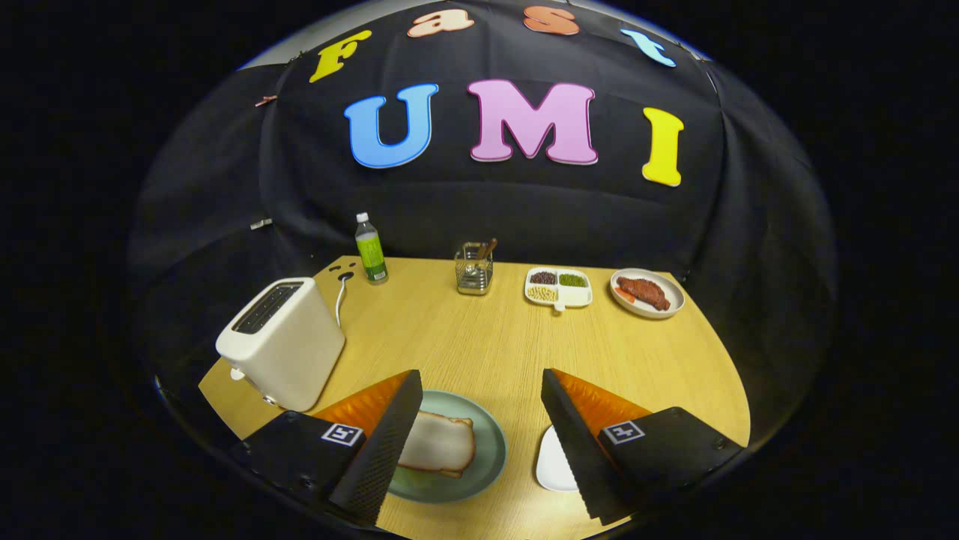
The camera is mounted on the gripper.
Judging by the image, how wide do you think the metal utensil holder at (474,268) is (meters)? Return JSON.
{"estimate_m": 0.084}

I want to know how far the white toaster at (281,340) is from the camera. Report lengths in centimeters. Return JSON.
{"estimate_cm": 23.1}

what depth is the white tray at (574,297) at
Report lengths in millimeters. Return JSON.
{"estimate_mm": 505}

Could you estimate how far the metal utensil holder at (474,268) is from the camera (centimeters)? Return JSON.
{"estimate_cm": 55.0}

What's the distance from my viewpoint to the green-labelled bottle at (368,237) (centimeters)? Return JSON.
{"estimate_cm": 56.1}

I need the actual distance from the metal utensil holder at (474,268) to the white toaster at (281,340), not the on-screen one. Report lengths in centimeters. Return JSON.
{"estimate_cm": 42.0}

